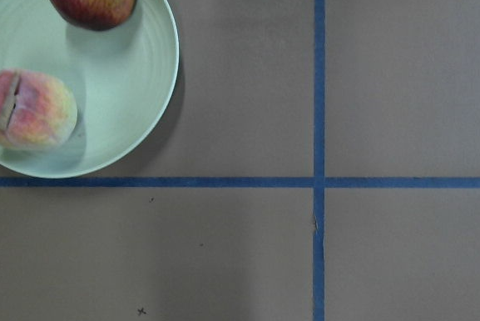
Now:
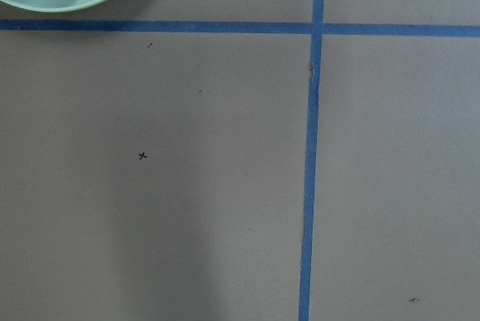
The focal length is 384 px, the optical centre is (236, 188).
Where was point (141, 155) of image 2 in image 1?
[140, 311]
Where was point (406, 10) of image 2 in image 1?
[410, 163]
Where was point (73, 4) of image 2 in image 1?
[77, 168]
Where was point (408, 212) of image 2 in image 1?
out of view
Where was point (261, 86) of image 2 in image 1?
[264, 240]
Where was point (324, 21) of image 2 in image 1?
[326, 175]
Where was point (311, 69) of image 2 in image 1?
[315, 223]
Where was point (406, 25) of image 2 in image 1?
[411, 178]
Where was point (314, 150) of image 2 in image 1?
[321, 307]
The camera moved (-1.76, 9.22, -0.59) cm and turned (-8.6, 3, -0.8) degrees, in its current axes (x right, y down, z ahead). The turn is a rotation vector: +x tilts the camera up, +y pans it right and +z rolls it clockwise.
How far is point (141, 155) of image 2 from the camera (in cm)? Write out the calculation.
In image 1: (140, 311)
Lens distortion: small
With the camera's turn undone = (140, 311) rotated by (8.6, -3, 0.8) degrees = (121, 250)
Shift in y = 250 - 155 = 95 px
Pixels from centre = 250 - 188 = 62 px
Depth = (focal length · move down - pixels from centre · move ahead) / shift = (384 · 9.22 - 62 · (-0.59)) / 95 = (3540.48 - (-36.58)) / 95 = 3577.06 / 95 = 37.7 cm
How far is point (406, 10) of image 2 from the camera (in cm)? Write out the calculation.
In image 1: (410, 163)
Lens distortion: small
With the camera's turn undone = (410, 163) rotated by (8.6, -3, 0.8) degrees = (390, 108)
Shift in y = 108 - 10 = 98 px
Pixels from centre = 108 - 188 = -80 px
Depth = (focal length · move down - pixels from centre · move ahead) / shift = (384 · 9.22 - (-80) · (-0.59)) / 98 = (3540.48 - 47.2) / 98 = 3493.28 / 98 = 35.6 cm
